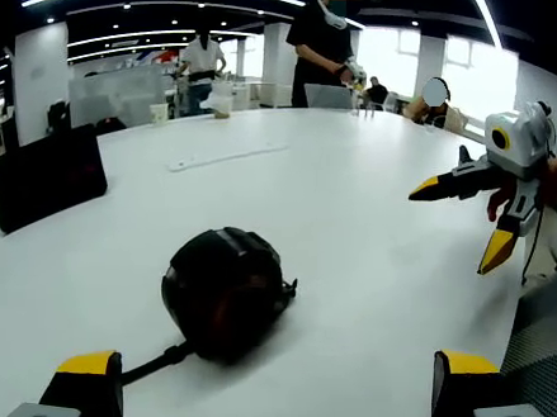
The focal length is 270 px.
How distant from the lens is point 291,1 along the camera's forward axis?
4.262m

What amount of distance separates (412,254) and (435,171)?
0.458 meters

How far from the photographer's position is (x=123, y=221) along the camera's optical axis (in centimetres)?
34.1

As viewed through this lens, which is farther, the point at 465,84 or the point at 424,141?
the point at 465,84

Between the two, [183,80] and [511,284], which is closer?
[511,284]

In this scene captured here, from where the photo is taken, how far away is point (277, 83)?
5.787m

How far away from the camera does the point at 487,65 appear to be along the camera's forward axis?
3260 millimetres

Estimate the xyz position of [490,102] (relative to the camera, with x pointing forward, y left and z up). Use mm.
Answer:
(3492, -3813, 2065)

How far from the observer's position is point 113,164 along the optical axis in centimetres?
55.7

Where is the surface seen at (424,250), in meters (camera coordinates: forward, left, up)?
(0.319, -0.195, -0.053)

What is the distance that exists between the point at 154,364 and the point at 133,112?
115.8 cm

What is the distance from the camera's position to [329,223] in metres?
0.364

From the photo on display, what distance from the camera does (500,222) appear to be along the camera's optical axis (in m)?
0.201

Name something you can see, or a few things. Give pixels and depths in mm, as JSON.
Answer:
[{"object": "tape measure", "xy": [227, 290], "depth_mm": 154}]

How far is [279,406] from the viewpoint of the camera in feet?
0.486

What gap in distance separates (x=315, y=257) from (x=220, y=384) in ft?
0.577

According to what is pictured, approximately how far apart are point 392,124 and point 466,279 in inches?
49.70

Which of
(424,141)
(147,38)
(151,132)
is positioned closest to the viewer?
(151,132)
